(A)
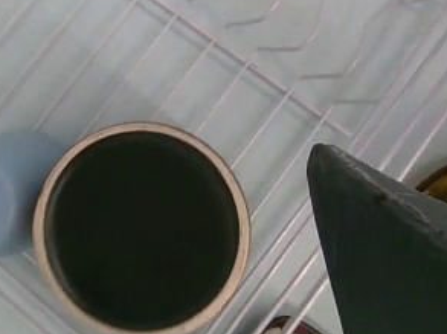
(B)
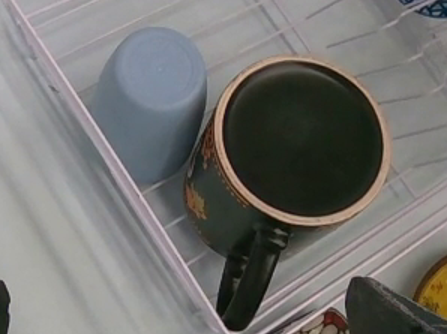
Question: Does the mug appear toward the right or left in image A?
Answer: Left

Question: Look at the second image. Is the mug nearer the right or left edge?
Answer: Right

